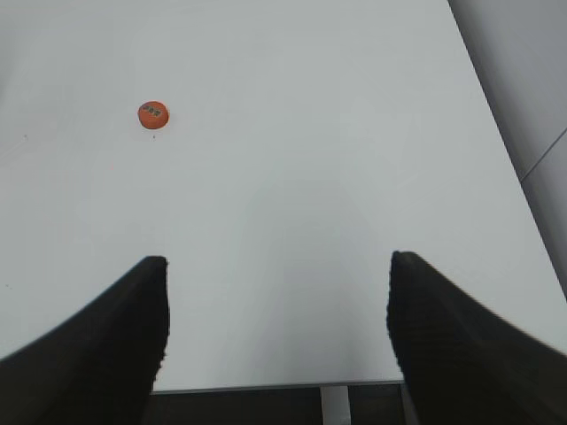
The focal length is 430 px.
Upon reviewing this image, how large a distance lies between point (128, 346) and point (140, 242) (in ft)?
1.029

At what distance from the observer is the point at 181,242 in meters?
0.390

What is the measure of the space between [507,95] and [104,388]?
1.738 ft

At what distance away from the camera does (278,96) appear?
1.587 feet

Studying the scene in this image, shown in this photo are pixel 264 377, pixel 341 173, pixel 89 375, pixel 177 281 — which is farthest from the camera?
pixel 341 173

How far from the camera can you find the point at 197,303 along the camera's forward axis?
362 mm

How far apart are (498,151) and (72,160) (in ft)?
1.411

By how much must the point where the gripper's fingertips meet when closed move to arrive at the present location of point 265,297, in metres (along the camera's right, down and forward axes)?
(-0.016, 0.060, 0.244)

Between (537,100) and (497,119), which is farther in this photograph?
(497,119)

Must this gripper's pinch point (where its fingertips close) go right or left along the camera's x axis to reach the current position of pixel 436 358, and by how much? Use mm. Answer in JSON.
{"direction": "right", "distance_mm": 32}

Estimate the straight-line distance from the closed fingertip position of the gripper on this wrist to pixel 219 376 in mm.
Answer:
245

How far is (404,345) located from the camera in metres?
0.109

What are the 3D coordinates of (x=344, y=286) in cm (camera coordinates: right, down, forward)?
(5.0, 7.8, 37.3)

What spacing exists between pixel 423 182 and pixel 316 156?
0.357ft

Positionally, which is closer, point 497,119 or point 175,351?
point 175,351

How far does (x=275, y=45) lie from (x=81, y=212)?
0.954 feet

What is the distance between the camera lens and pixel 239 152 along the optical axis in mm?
442

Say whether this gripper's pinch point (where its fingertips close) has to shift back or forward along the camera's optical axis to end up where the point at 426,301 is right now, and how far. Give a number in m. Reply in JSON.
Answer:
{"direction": "back", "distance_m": 0.027}

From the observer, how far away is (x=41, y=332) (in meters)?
0.347

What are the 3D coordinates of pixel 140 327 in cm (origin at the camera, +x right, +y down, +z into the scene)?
(-3.2, 2.9, 9.7)

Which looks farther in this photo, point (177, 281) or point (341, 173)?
point (341, 173)

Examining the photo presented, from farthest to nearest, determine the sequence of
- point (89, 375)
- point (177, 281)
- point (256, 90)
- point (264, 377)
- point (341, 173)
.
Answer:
point (256, 90) → point (341, 173) → point (177, 281) → point (264, 377) → point (89, 375)

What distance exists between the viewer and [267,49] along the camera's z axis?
1.715 ft

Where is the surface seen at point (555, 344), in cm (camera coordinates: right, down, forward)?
(21.7, 12.0, 35.3)

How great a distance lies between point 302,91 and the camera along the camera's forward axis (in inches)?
19.23

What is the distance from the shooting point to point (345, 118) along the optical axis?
0.470 meters

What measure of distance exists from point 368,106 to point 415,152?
0.245 ft
